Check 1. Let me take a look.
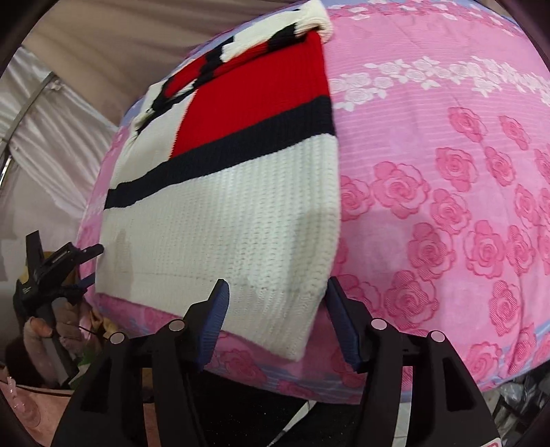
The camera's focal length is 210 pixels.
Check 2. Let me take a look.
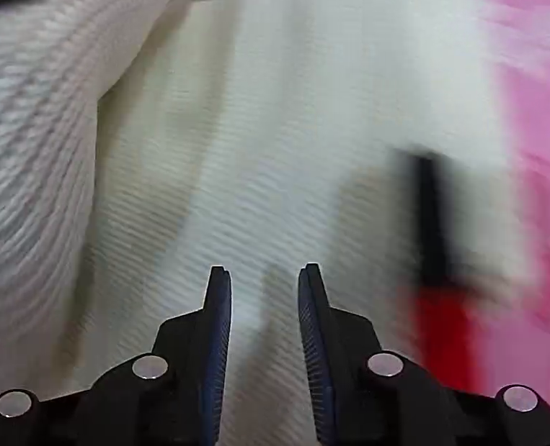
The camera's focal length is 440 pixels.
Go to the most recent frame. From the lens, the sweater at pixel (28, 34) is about 4 inches away.
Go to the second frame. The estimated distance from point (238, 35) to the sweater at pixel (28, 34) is 6 inches.
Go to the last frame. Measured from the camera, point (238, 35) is 9 inches away.
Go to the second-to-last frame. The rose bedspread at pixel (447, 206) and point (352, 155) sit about 3 inches from each other.
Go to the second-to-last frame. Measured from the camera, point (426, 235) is 4 inches away.
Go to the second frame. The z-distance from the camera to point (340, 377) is 3 inches.
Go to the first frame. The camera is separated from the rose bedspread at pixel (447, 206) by 4 inches.
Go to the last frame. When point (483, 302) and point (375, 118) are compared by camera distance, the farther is point (375, 118).
